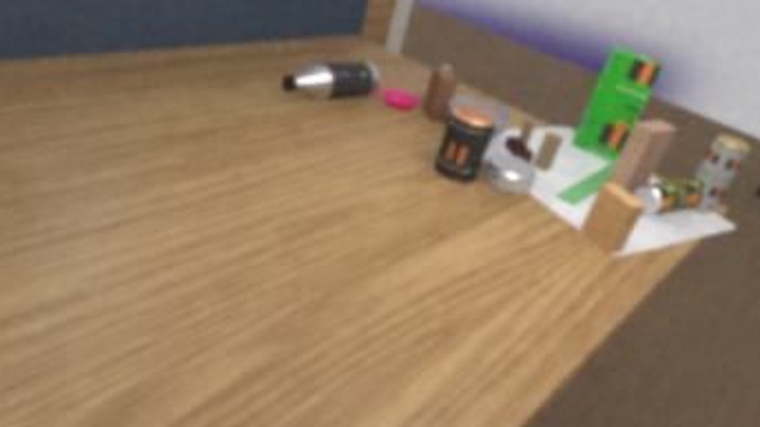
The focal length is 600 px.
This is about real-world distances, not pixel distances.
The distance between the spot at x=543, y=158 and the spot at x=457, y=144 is 22.7 cm.
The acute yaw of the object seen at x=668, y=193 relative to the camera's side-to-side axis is 32 deg.
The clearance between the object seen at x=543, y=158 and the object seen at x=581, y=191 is 5.5 cm.
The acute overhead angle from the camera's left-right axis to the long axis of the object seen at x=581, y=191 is 49 deg.
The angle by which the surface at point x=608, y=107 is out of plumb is 0 deg.
